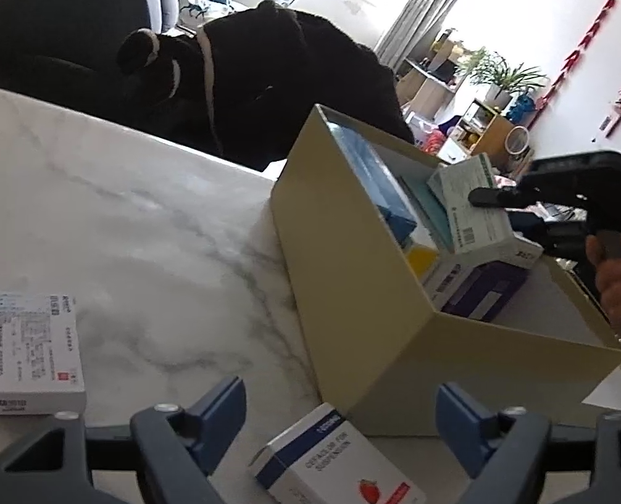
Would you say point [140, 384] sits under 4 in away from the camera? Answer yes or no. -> No.
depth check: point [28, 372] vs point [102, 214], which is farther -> point [102, 214]
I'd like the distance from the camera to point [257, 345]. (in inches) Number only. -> 12.3
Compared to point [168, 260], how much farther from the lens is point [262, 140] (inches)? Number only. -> 25.4
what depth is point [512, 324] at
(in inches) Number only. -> 17.6
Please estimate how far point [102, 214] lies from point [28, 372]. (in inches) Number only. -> 7.0
